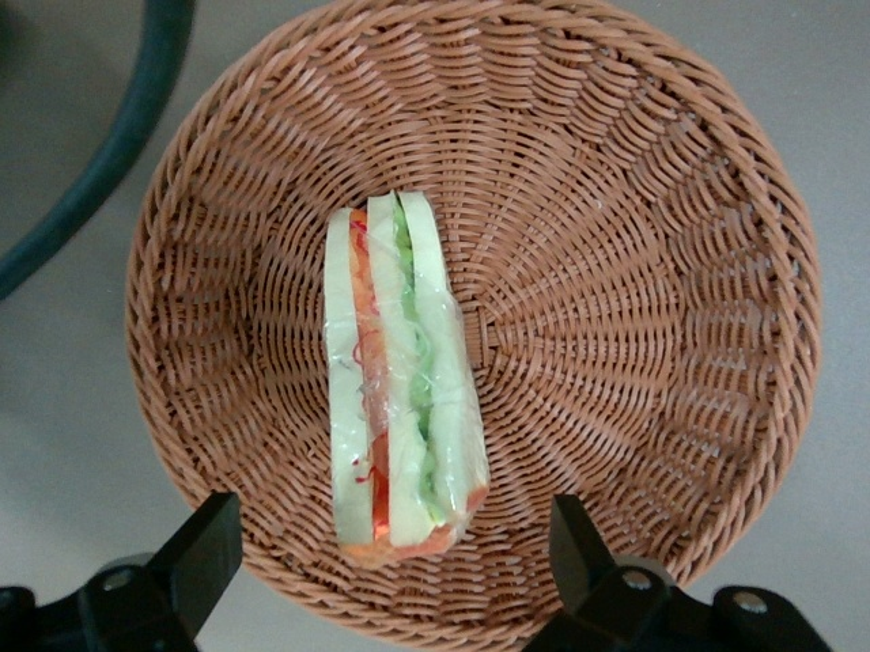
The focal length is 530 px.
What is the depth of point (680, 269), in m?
0.25
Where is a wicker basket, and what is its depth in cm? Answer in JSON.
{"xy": [654, 273], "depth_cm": 24.5}
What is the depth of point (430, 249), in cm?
21.7
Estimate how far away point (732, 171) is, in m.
0.20
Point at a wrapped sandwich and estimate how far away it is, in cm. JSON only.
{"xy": [398, 381], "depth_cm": 18.4}
